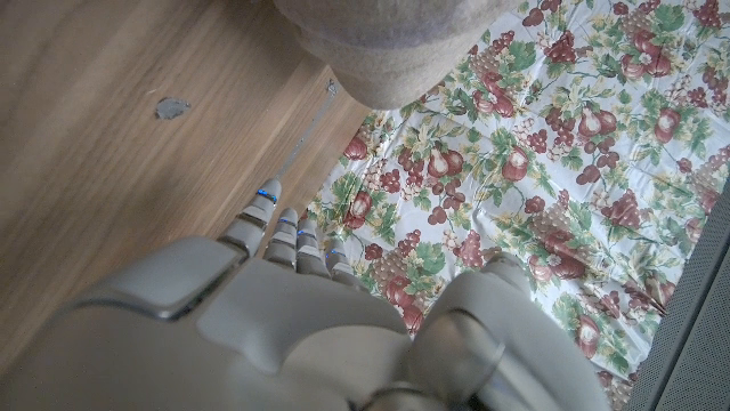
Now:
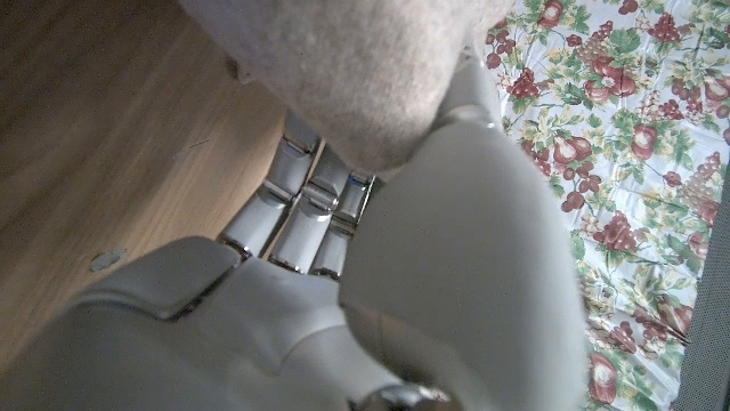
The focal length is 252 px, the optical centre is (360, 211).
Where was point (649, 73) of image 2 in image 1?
[685, 56]
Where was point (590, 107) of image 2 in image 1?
[623, 83]
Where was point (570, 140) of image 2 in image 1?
[598, 114]
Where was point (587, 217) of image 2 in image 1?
[599, 192]
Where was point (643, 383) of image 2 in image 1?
[621, 344]
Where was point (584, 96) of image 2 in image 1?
[619, 70]
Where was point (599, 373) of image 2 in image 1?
[584, 332]
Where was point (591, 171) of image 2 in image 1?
[611, 148]
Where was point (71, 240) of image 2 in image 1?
[145, 61]
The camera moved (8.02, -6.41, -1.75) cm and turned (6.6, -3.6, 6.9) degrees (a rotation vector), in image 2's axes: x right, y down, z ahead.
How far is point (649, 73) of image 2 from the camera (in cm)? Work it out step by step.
Match in image 1: (685, 56)
Lens distortion: small, but non-square pixels can throw off triangulation
Estimated depth ≈ 68.7 cm
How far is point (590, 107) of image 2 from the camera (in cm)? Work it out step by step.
Match in image 1: (623, 83)
Lens distortion: small, but non-square pixels can throw off triangulation
Estimated depth ≈ 68.2 cm
